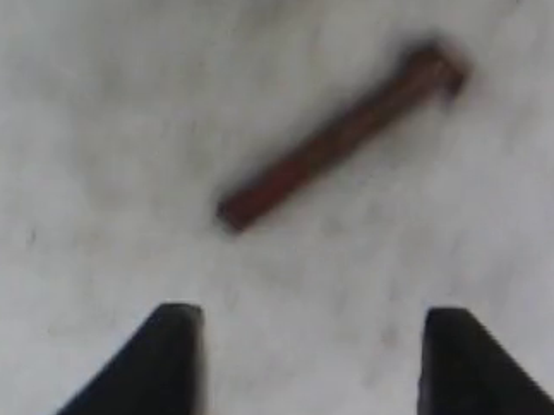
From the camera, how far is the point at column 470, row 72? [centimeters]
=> Around 24.7 cm
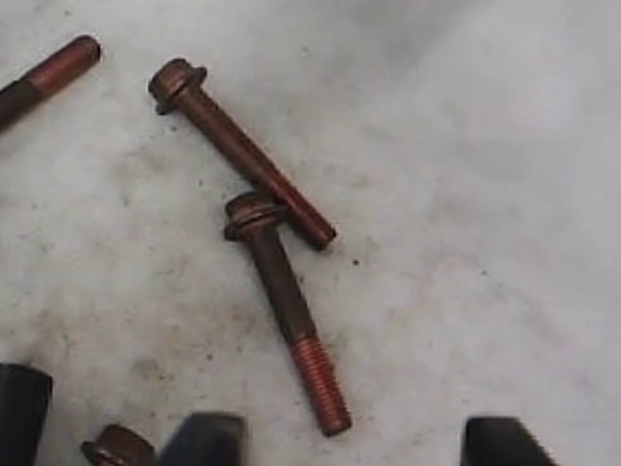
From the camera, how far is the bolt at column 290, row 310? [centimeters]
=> Around 30.9 cm
